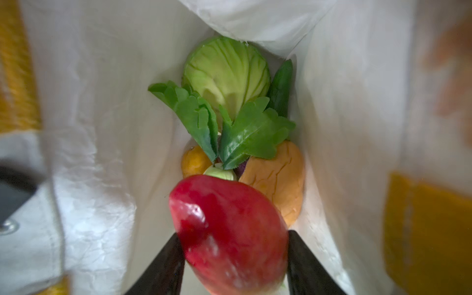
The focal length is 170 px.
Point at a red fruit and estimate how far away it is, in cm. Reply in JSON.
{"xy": [230, 225], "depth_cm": 7.2}
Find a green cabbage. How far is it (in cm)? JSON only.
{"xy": [227, 73], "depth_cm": 14.5}
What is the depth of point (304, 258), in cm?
7.1
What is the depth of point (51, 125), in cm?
6.0
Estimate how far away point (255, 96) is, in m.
0.154
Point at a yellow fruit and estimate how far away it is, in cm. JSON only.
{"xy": [195, 163], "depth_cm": 19.6}
